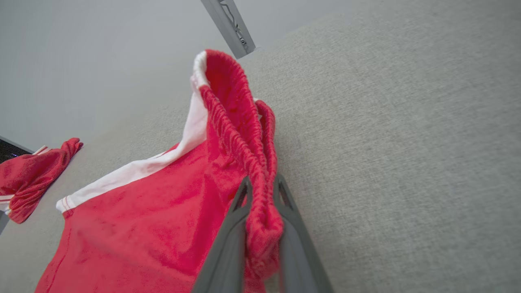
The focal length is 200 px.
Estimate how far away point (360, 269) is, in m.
0.104
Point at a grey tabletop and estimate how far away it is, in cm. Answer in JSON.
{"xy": [407, 141], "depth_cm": 12.7}
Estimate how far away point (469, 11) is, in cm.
16.6
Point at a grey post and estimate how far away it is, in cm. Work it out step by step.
Pixel: (227, 25)
Edge pixels: (219, 30), (241, 17)
Apparent span = sqrt((241 - 219)**2 + (30 - 17)**2) = 26 px
Actual span ~ 6.5 cm
Distance = focal length * actual span / apparent span = 200 * 6.5 / 26 = 50.0 cm
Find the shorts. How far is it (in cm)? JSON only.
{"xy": [154, 220], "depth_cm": 16.6}
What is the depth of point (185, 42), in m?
0.540
